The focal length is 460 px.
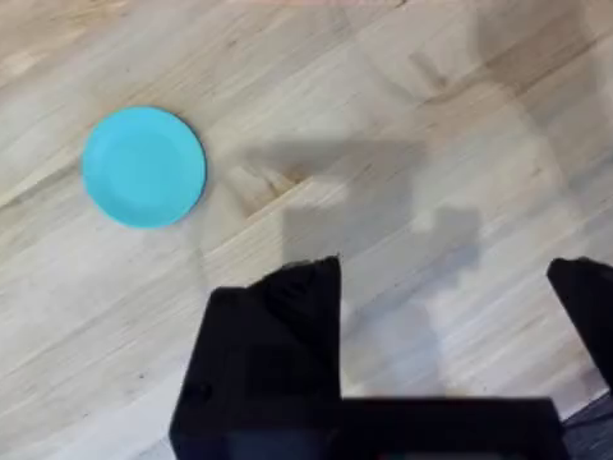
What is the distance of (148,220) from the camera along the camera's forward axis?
46.2cm

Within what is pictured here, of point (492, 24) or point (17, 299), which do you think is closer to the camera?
point (492, 24)

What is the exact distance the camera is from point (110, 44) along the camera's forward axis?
1.502 feet

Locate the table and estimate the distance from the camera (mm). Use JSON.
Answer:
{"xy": [471, 115], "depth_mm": 451}

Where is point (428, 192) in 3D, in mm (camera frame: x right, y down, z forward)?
(122, -38, 457)

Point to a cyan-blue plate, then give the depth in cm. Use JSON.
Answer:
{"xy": [143, 166], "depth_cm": 46.0}

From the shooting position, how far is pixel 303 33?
0.451 meters

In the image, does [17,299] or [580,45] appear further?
[17,299]

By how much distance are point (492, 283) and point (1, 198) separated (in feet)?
1.605

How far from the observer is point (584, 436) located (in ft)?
1.510

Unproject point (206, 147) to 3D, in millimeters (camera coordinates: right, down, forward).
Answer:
(-97, -80, 461)

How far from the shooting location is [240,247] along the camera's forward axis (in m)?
0.467

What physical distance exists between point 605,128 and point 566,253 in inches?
5.17

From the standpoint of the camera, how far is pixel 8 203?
1.545 ft

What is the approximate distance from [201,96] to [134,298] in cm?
20.8

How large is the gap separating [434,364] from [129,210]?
34.1 cm

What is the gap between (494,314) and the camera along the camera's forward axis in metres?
0.463

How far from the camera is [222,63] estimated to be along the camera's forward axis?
455 mm
